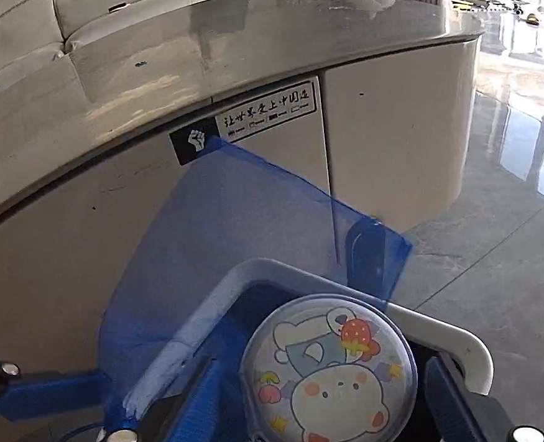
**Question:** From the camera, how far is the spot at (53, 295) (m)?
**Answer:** 0.273

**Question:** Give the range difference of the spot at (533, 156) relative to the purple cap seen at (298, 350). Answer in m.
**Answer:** purple cap not visible

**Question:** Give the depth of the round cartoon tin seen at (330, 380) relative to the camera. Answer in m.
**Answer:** 0.103

